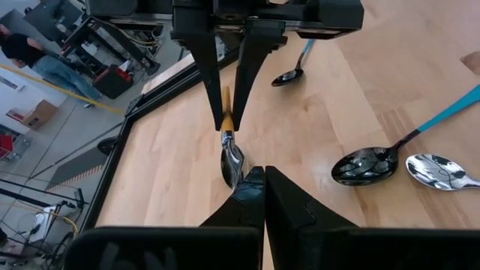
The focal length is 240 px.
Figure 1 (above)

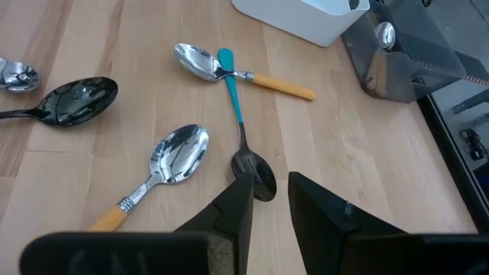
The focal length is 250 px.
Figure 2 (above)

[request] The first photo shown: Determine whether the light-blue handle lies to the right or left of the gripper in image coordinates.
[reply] Right.
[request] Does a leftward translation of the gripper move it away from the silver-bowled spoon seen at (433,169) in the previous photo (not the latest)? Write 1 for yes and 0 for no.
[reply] 1
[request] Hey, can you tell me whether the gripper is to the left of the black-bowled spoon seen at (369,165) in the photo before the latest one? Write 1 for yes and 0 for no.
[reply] 1
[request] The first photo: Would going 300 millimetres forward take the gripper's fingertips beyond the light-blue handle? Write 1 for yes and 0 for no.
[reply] 1
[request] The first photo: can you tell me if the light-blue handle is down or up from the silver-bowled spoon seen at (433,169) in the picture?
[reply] Up.
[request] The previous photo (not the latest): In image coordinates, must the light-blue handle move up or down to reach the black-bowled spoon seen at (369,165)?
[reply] Down.
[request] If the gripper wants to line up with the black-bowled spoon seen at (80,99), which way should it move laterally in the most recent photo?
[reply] Left.
